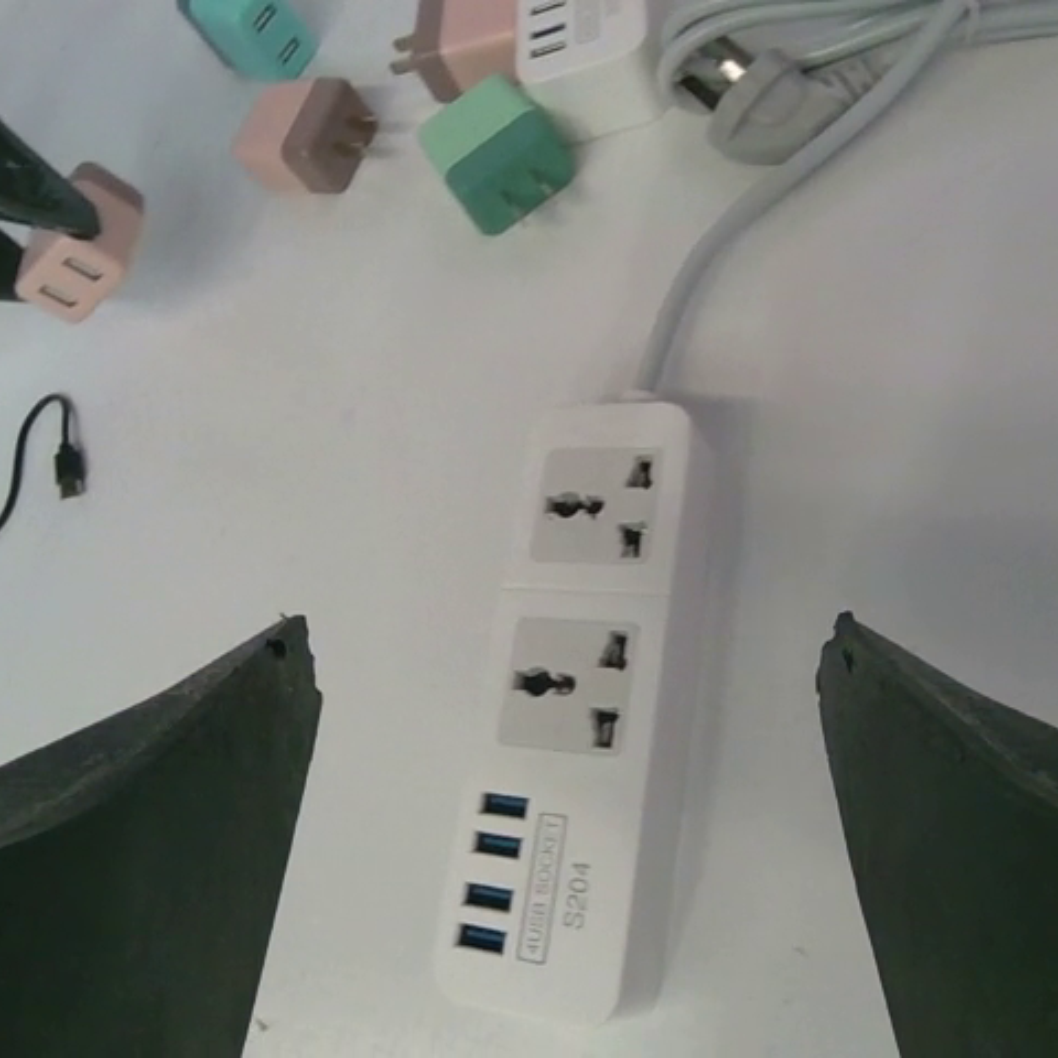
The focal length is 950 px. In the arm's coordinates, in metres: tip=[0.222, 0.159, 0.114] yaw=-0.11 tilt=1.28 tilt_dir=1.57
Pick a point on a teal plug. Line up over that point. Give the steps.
Teal plug: pixel (497, 148)
Where the gripper would land: (730, 743)
Error right in the picture ≈ -0.065 m
Error up in the picture ≈ 0.204 m
Picture right, in the arm's axes = (cos(yaw), sin(yaw)) = (cos(-0.11), sin(-0.11)) = (0.994, -0.110)
Picture up, in the arm's axes = (-sin(yaw), cos(yaw)) = (0.110, 0.994)
Move = error right × picture right + error up × picture up = -0.065 × (0.994, -0.110) + 0.204 × (0.110, 0.994) = (-0.042, 0.210) m
Goal = tip + move = (0.222, 0.159) + (-0.042, 0.210) = (0.180, 0.369) m
Length of the move = √((-0.042)² + 0.210²) = 0.214 m
Lined up to begin with (within 0.02 m)? 0.214 ≥ 0.02, so no
